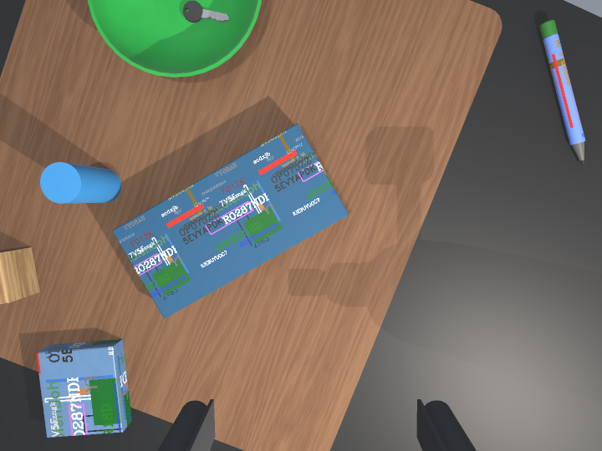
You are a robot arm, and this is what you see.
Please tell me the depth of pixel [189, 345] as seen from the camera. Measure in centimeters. 41.3
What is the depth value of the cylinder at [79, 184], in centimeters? 33.3
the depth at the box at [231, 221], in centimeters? 37.3
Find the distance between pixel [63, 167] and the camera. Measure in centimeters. 33.2
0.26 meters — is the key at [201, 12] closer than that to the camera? nope
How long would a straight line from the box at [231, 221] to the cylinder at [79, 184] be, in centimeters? 12.6
